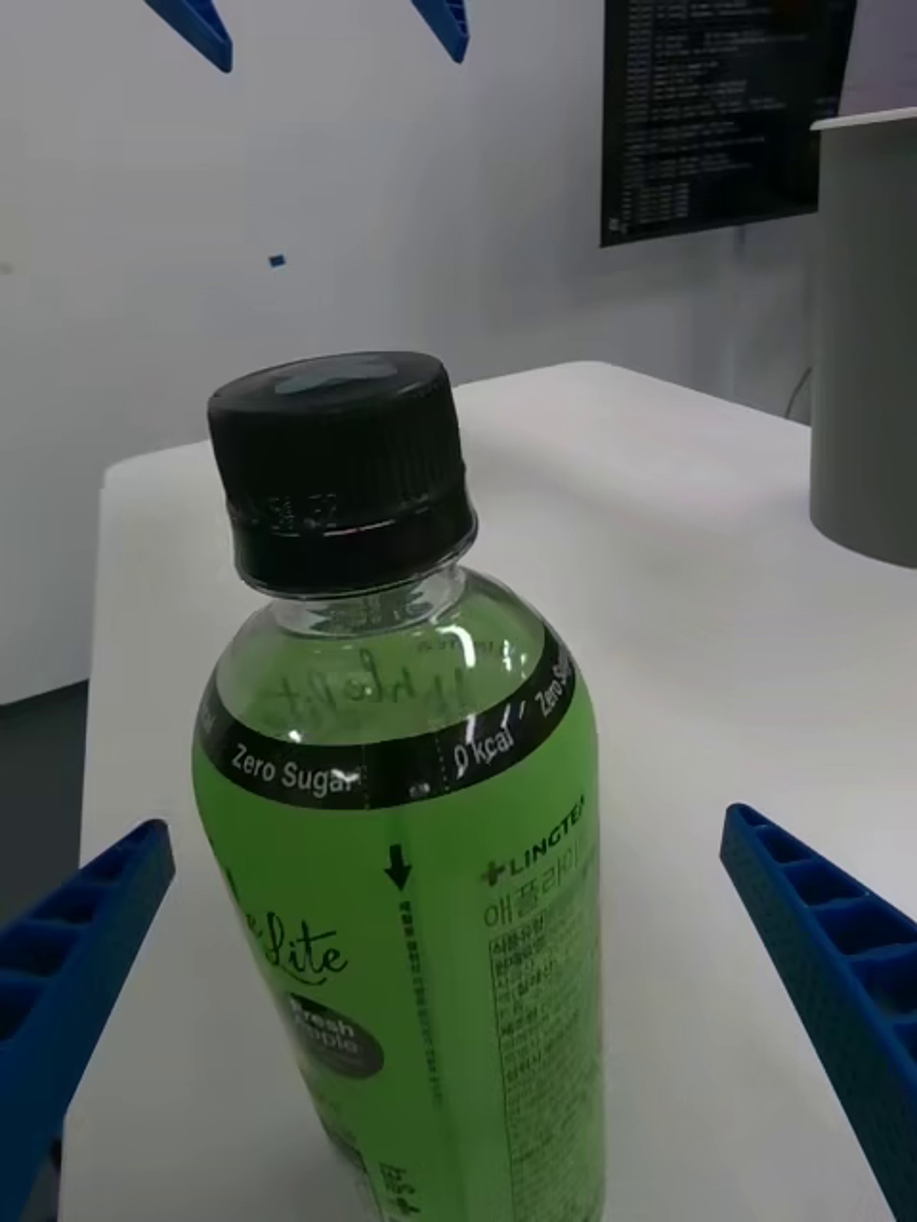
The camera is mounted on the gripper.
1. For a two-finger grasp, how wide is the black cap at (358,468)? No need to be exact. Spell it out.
Three centimetres
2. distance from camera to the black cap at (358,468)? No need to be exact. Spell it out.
Eight centimetres
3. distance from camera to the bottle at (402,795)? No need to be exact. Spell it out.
Nine centimetres
